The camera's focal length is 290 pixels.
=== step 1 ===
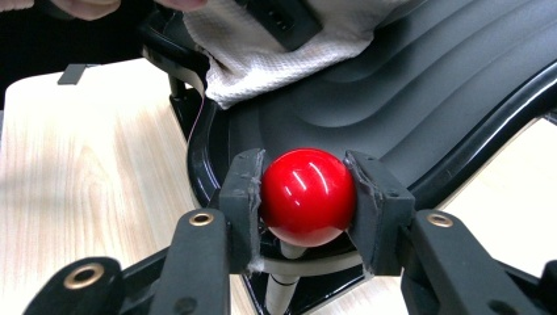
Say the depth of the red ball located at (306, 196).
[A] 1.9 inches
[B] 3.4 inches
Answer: [B]
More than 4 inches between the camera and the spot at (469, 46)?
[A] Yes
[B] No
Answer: [A]
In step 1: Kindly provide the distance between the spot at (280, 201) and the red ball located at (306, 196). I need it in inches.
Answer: 0.3 inches.
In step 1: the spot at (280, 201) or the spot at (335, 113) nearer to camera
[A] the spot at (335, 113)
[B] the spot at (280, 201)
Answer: [B]
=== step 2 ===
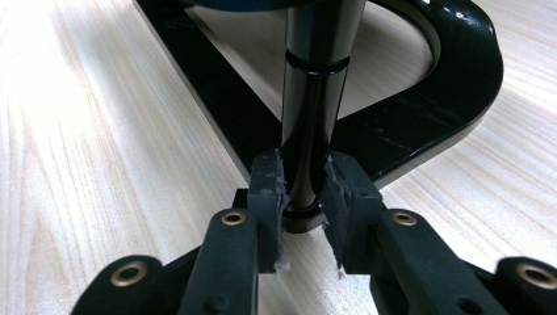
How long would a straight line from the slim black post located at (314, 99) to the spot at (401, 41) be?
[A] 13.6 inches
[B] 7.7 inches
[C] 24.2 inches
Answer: [B]
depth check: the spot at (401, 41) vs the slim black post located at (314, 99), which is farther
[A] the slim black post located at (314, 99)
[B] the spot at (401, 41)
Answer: [B]
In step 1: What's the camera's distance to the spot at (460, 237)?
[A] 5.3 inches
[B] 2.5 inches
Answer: [B]
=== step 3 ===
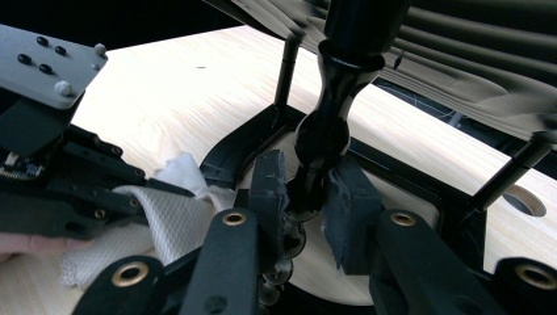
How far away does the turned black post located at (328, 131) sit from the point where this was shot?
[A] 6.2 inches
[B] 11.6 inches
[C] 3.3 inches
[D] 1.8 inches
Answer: [C]
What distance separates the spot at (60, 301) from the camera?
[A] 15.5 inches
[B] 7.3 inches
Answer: [B]
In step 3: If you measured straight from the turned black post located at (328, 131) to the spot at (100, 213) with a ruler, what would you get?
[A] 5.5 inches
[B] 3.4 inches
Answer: [A]
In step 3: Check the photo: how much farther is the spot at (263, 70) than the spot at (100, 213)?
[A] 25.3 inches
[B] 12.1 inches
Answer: [B]
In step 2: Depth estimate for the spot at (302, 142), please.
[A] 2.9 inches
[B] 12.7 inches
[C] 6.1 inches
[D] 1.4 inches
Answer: [A]
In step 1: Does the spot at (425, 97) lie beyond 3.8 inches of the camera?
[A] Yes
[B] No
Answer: [A]
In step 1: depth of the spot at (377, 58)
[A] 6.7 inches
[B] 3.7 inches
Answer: [A]
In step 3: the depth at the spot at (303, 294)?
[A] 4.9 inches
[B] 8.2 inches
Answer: [B]
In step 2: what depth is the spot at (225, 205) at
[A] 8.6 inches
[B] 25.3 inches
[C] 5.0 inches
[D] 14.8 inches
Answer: [C]
